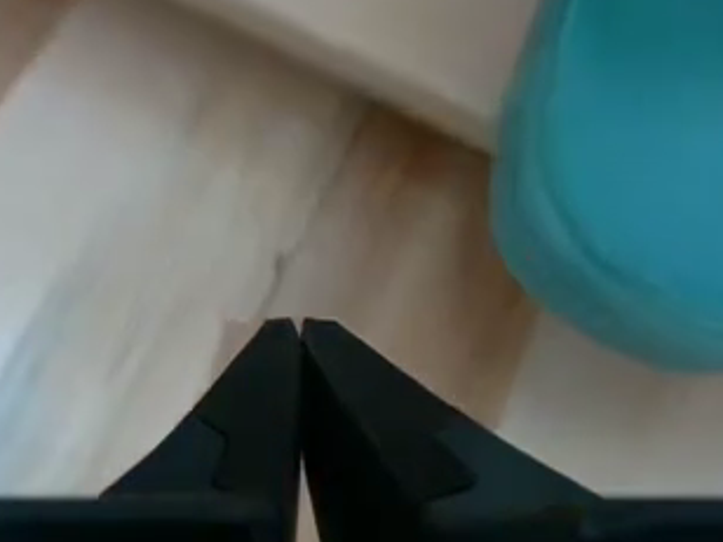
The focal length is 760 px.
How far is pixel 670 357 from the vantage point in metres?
0.188

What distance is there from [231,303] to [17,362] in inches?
2.44

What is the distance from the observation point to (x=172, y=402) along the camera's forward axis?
207 mm

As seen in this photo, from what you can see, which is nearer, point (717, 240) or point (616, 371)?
point (717, 240)

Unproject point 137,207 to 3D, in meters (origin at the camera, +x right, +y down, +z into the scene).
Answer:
(-0.067, -0.019, 0.220)

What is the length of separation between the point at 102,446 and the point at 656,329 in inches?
5.46

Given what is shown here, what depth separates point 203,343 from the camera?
215 mm

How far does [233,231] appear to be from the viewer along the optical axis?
0.747 feet

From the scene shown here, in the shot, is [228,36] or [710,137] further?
[228,36]

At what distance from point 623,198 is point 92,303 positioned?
0.459 ft

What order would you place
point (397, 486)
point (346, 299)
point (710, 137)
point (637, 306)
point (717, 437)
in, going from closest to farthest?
point (397, 486) → point (637, 306) → point (710, 137) → point (346, 299) → point (717, 437)

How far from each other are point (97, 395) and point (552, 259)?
12.1 cm

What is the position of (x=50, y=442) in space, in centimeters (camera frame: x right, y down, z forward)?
(-8.2, 4.6, 19.3)

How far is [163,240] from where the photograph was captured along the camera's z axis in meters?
0.220

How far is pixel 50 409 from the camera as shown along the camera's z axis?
0.196 m

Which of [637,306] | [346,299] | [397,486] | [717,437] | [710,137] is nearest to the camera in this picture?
[397,486]

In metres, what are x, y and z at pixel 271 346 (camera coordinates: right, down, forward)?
(-0.011, 0.009, 0.093)

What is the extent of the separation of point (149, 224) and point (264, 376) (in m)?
0.149

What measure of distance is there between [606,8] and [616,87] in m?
0.024

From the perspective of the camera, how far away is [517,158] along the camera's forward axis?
179 millimetres

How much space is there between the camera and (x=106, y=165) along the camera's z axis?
0.221m

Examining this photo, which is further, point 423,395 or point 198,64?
point 198,64

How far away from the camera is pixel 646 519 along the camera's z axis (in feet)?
0.124
